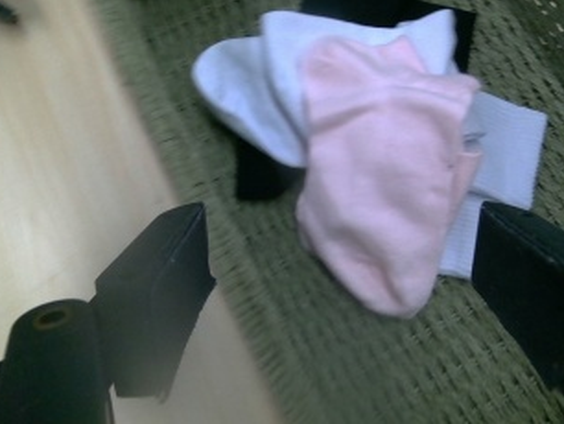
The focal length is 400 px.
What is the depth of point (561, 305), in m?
0.069
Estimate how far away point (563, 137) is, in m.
0.265
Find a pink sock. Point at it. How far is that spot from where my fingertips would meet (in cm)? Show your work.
Where the fingertips would meet: at (336, 225), depth ≈ 11.2 cm
Pink sock: at (391, 163), depth ≈ 21.4 cm
Forward = object depth - fingertip depth = 21.4 - 11.2 = 10.2 cm
Right of the fingertips ≈ 3.7 cm
Down from the fingertips ≈ -2.8 cm
Straight-line distance = sqrt(forward^2 + right^2 + down^2) = sqrt(10.2^2 + 3.7^2 + (-2.8)^2) = 11.2 cm
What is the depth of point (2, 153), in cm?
26.4
